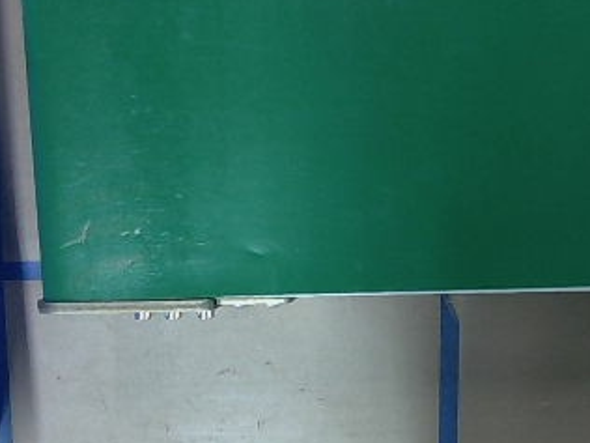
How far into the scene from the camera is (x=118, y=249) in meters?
0.390

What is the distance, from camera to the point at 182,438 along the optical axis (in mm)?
461

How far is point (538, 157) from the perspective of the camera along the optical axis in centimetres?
37.0

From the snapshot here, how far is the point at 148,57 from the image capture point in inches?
15.26

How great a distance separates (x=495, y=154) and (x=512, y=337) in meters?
0.114

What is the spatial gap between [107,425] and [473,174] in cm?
23.7

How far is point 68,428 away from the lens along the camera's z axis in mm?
467

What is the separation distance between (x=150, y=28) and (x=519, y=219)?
178 millimetres

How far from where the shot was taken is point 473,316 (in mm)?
441

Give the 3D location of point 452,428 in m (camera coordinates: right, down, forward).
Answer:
(0.083, 0.109, 0.443)

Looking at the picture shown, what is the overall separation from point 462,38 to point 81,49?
0.534 feet

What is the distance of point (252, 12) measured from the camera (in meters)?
0.382

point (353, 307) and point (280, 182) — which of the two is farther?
point (353, 307)

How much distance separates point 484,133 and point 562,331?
127 mm

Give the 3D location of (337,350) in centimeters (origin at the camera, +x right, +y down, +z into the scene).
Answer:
(2.2, 6.7, 45.0)

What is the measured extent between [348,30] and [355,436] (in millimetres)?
207

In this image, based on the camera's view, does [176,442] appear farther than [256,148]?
Yes

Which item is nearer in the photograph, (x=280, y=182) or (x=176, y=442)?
(x=280, y=182)

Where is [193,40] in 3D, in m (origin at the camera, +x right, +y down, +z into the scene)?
(-0.043, -0.077, 0.385)

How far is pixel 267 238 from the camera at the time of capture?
38.3cm

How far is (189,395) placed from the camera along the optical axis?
460 millimetres
